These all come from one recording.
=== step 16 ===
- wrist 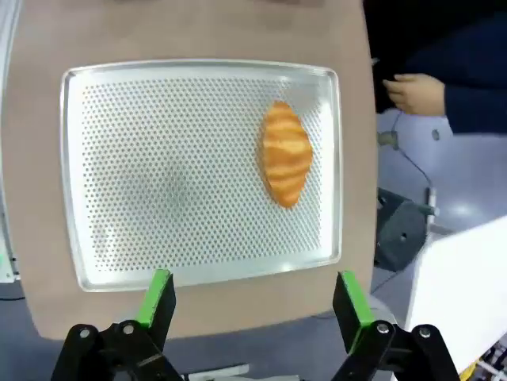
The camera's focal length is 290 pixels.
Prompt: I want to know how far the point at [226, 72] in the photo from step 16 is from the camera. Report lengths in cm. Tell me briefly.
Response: Approximately 37.4 centimeters.

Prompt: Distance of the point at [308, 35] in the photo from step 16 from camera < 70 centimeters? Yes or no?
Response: yes

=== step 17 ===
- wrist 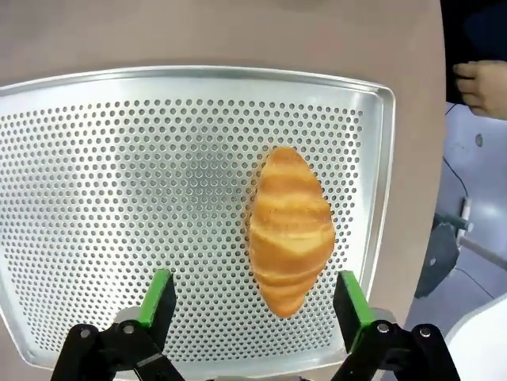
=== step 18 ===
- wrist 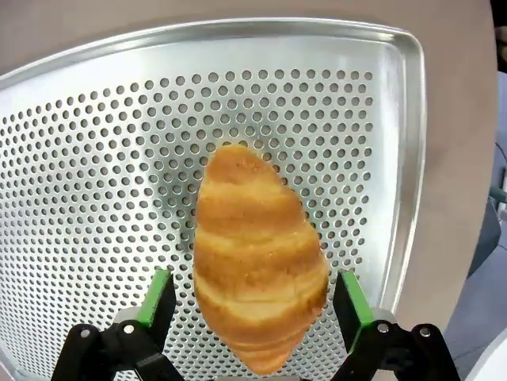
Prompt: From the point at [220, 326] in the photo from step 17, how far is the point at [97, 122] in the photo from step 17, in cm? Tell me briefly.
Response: Estimated: 21.6 centimeters.

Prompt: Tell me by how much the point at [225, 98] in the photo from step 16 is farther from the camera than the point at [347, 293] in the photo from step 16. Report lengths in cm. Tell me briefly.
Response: Approximately 26.7 centimeters.

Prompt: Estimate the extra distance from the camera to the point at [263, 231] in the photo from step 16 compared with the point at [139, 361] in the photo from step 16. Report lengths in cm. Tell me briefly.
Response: I'd say 33.9 centimeters.

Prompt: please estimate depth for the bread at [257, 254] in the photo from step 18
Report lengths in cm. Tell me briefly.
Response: About 11.8 centimeters from the camera.

